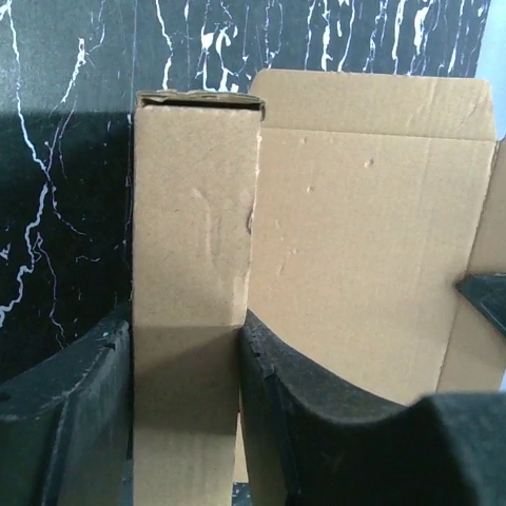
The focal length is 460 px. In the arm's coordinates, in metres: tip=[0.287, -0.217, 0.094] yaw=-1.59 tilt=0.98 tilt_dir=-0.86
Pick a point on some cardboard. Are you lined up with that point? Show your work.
Cardboard: pixel (196, 127)
Where the gripper would land if lowered straight down: (51, 263)
Offset right in the picture: about -0.017 m (as if seen from straight overhead; perspective puts the point's pixel right of the landing spot)
Offset up in the picture: about 0.059 m
Picture right, in the arm's axes = (cos(yaw), sin(yaw)) = (cos(-1.59), sin(-1.59)) = (-0.019, -1.000)
Picture up, in the arm's axes = (-sin(yaw), cos(yaw)) = (1.000, -0.019)
Move = offset right * picture right + offset up * picture up = -0.017 * (-0.019, -1.000) + 0.059 * (1.000, -0.019) = (0.059, 0.016) m
Goal = tip + move = (0.287, -0.217) + (0.059, 0.016) = (0.346, -0.201) m
Distance to move = sqrt(0.059^2 + 0.016^2) = 0.061 m
Lined up (within 0.02 m)? 0.061 >= 0.02, so no
